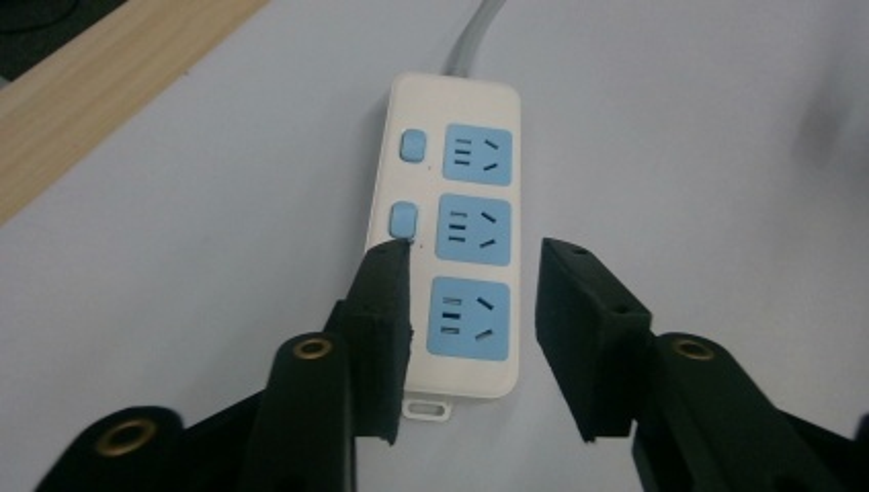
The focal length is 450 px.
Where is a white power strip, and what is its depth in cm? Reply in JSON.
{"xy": [445, 206], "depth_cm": 20.9}
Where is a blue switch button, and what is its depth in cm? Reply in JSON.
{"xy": [410, 152], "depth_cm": 21.8}
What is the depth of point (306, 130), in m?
0.25
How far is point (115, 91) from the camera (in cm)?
27.8
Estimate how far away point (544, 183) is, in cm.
25.5
